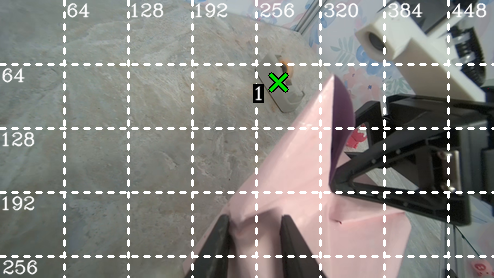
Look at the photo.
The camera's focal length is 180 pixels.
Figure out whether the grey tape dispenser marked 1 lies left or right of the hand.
right

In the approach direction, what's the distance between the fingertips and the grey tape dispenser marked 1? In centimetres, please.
29.4cm

